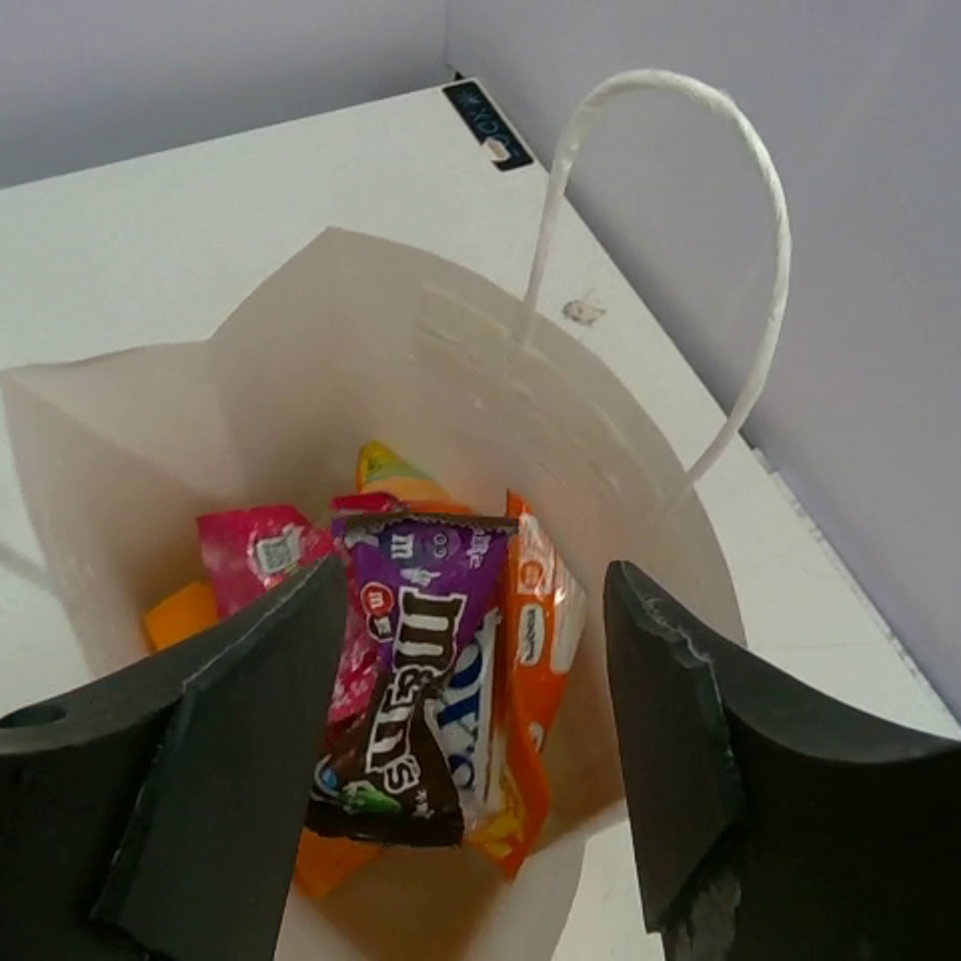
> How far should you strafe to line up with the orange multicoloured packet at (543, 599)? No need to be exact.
19 mm to the right.
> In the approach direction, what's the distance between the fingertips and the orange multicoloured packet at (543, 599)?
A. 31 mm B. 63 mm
B
